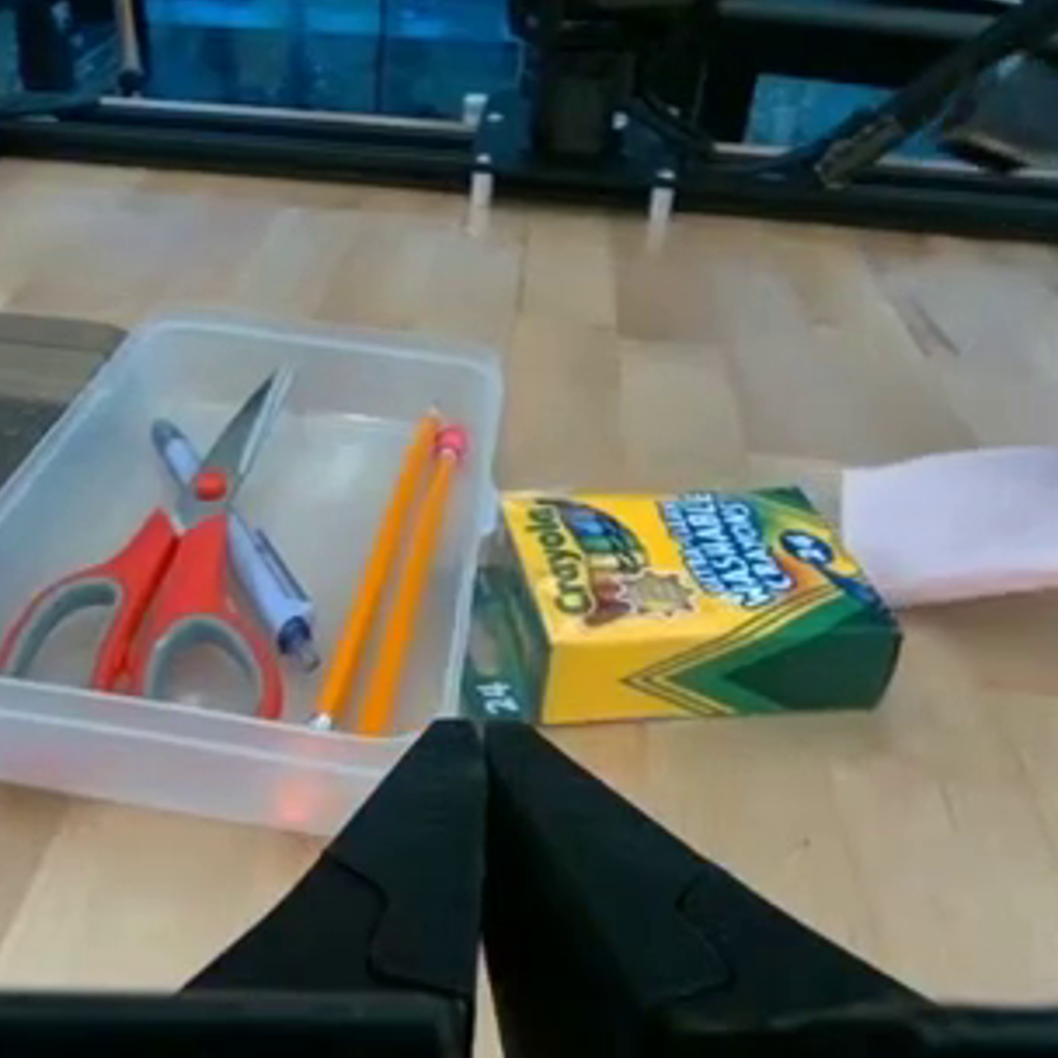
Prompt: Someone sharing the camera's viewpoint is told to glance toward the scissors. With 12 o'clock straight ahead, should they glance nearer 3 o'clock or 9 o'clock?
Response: 9 o'clock

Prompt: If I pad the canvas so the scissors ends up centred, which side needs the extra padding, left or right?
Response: left

